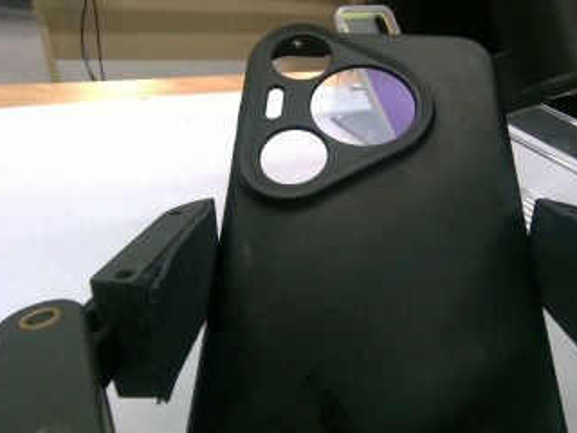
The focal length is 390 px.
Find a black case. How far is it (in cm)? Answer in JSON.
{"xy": [377, 334], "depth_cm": 8.8}
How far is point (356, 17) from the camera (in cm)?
36.5
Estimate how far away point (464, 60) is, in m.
0.112
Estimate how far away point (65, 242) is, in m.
0.212
